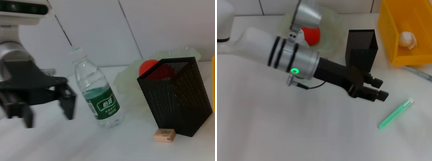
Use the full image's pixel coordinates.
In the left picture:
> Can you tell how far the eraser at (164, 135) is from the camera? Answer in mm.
403 millimetres
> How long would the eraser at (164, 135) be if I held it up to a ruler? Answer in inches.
1.4 inches
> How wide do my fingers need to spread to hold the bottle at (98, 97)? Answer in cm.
5.9 centimetres
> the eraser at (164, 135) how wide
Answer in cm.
2.3 centimetres
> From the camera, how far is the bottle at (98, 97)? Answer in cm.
48.5 centimetres
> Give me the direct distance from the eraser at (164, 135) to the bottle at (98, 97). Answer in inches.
6.3 inches
